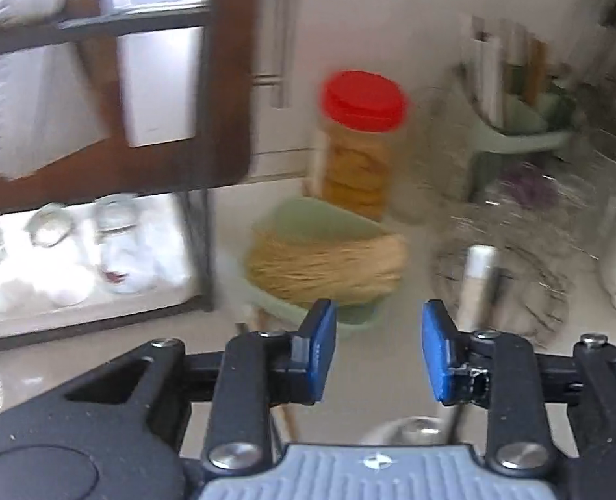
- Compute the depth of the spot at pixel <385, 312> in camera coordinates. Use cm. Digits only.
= 50.8
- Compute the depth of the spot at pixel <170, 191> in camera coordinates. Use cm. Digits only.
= 46.2
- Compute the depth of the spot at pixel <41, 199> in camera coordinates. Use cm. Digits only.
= 41.4
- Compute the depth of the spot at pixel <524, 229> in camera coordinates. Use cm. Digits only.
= 47.0
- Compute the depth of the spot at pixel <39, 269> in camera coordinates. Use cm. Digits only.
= 44.0
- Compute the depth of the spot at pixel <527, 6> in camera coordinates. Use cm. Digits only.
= 52.9
